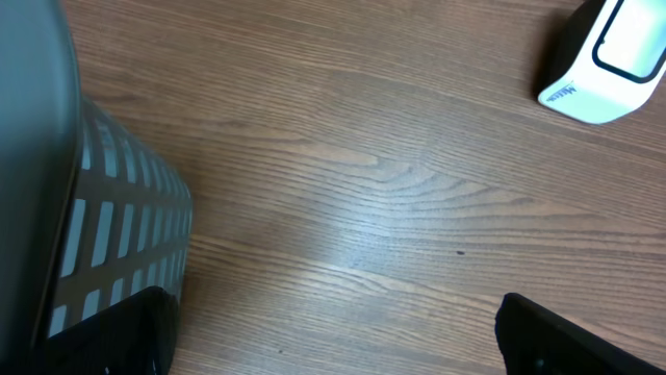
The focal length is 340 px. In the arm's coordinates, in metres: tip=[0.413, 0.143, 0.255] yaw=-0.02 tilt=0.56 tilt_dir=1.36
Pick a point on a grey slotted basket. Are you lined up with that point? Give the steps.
Grey slotted basket: pixel (151, 215)
Where the gripper would land: (303, 245)
Error right in the image ≈ -0.100 m
Error up in the image ≈ 0.028 m
Image right, in the arm's axes = (cos(yaw), sin(yaw)) = (cos(-0.02), sin(-0.02)) = (1.000, -0.020)
Image up, in the arm's axes = (-sin(yaw), cos(yaw)) = (0.020, 1.000)
Move = error right · image right + error up · image up = -0.100 · (1.000, -0.020) + 0.028 · (0.020, 1.000) = (-0.099, 0.030) m
Goal = tip + move = (0.413, 0.143) + (-0.099, 0.030) = (0.314, 0.173) m
Distance to move = √((-0.099)² + 0.030²) = 0.103 m
Lined up (within 0.02 m)? 0.103 ≥ 0.02, so no
